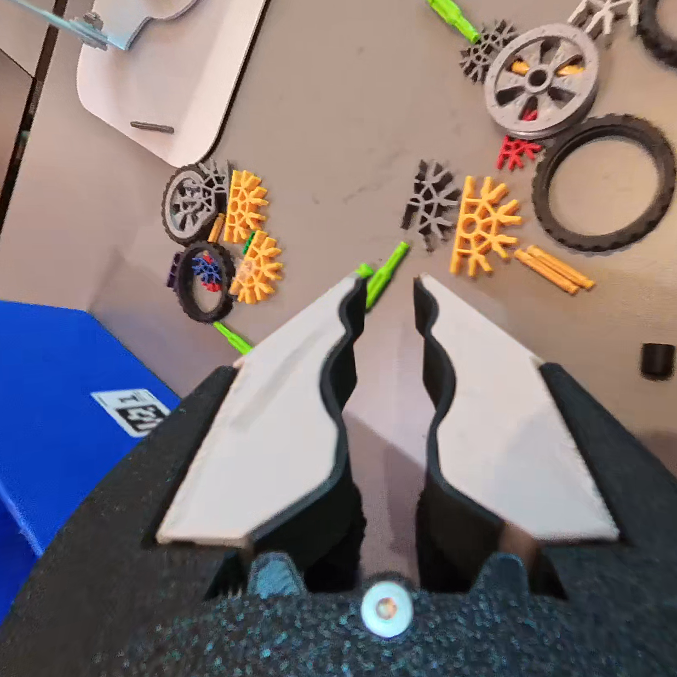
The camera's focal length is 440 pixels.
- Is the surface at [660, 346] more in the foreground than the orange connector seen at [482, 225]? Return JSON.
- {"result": true}
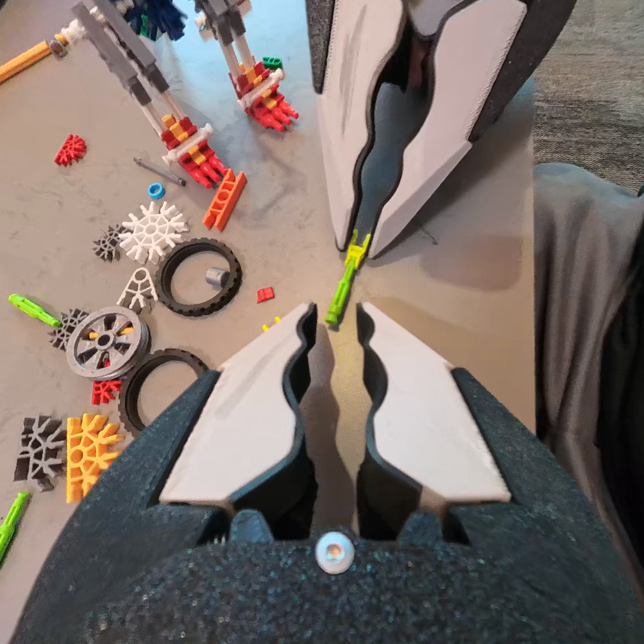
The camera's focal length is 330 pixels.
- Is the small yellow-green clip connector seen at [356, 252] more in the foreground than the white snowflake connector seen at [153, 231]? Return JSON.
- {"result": true}
